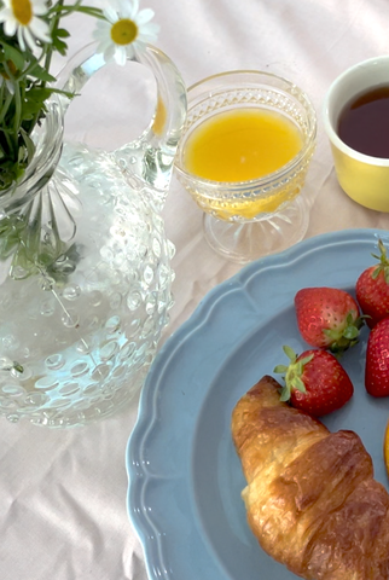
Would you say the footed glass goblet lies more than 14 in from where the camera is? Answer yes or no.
yes
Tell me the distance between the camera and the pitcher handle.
21.1 in
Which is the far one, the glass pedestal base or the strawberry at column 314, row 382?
the glass pedestal base
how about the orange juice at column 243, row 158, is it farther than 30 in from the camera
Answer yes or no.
no
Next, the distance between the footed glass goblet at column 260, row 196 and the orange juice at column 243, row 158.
1.9 in
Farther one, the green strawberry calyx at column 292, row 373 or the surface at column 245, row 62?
the surface at column 245, row 62
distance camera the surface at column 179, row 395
22.7 in
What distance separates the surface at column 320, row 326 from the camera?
22.4 in
